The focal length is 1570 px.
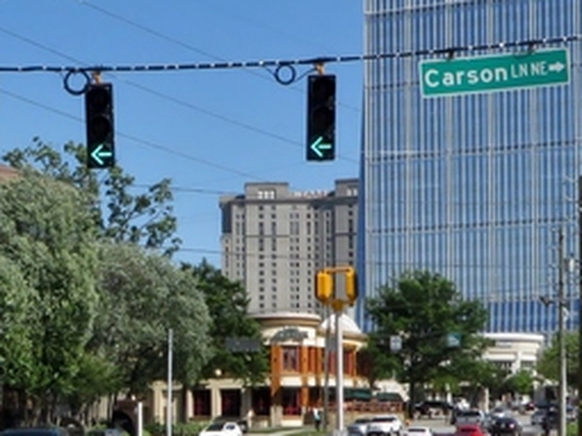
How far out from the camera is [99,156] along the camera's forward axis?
2306 centimetres

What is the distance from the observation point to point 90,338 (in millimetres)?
78888

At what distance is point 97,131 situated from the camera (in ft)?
75.8

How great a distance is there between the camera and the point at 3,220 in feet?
230

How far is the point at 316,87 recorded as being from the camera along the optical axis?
74.9ft

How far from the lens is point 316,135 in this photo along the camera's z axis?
22601 mm

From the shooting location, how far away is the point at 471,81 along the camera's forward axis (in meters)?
23.5
